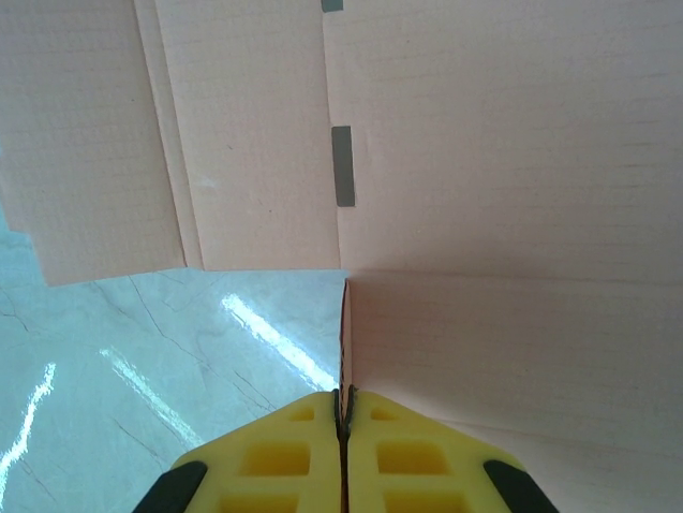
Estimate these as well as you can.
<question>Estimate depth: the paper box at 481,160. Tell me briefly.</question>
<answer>The paper box at 481,160 has a depth from the camera of 9.6cm.</answer>
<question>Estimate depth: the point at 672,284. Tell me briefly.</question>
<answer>The point at 672,284 has a depth from the camera of 9.4cm.</answer>
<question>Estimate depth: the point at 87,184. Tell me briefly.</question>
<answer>The point at 87,184 has a depth from the camera of 11.1cm.</answer>
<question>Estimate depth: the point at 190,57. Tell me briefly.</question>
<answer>The point at 190,57 has a depth from the camera of 10.2cm.</answer>
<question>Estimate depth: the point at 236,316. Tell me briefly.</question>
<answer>The point at 236,316 has a depth from the camera of 15.0cm.</answer>
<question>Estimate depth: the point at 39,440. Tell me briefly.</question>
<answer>The point at 39,440 has a depth from the camera of 19.9cm.</answer>
